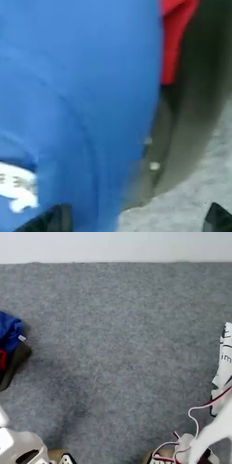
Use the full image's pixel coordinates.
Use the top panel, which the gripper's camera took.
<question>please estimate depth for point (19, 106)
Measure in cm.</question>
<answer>about 11.5 cm</answer>
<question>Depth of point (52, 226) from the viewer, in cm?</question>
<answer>about 11.5 cm</answer>
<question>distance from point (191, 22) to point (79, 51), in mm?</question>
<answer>about 73 mm</answer>
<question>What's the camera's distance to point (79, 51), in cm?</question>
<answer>about 11.6 cm</answer>
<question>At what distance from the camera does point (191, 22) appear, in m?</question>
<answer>about 0.174 m</answer>
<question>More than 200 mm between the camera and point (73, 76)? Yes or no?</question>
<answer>no</answer>
